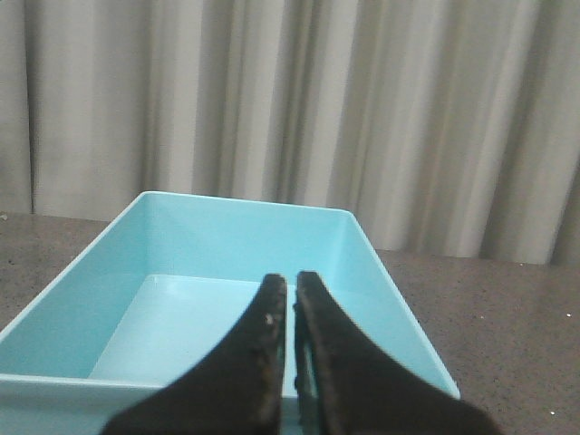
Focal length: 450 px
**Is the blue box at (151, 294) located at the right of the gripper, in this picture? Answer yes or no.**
No.

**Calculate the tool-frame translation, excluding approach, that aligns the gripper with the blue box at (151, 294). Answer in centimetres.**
Left: 14 cm, down: 19 cm.

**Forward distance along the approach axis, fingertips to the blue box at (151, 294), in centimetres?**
32 cm.

